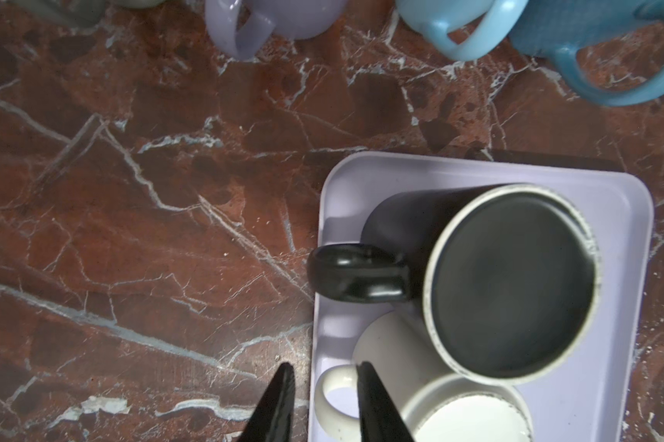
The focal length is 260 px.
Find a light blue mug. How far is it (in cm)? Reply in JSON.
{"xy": [560, 26], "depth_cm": 16.1}
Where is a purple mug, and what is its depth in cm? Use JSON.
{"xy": [292, 18], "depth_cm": 15.4}
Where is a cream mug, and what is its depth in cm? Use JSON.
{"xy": [467, 421], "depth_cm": 12.7}
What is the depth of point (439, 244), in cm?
10.0
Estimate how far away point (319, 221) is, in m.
0.193
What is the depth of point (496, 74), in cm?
19.8
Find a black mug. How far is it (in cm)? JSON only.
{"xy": [482, 260], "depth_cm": 10.4}
